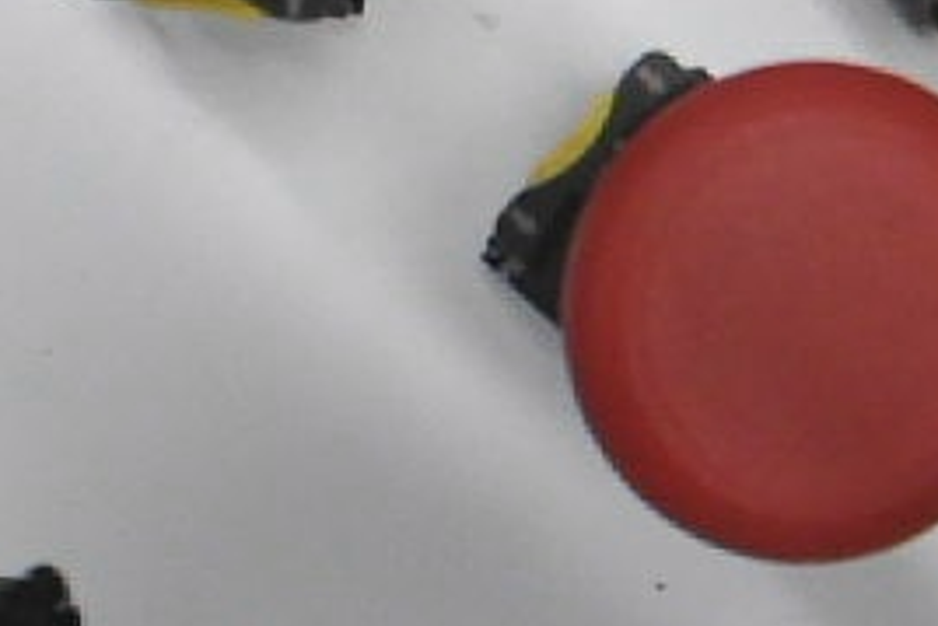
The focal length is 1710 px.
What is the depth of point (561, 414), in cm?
20.1
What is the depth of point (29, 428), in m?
0.19
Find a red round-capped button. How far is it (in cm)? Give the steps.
Pixel: (810, 285)
Endpoints: (808, 64), (808, 557)
Size in pixels = 557 - 64 = 493 px
True size ≈ 3.7 cm
Depth = focal length · true size / size in pixels = 1710 · 3.7 / 493 = 12.8 cm
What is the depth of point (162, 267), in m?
0.19
